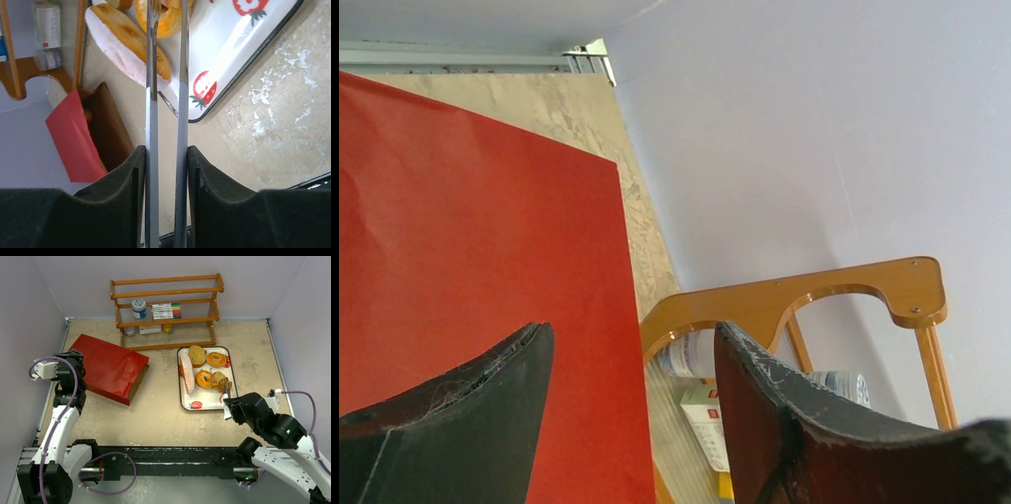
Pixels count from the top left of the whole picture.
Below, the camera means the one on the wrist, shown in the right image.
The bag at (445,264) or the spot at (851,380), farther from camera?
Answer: I'd go with the spot at (851,380).
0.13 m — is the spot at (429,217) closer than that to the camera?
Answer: nope
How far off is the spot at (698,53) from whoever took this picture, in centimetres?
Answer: Approximately 54.8 cm.
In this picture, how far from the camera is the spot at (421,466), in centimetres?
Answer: 6.2 cm.
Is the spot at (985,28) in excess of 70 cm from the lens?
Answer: nope
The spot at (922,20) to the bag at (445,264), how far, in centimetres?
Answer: Around 47.5 cm, point to point.
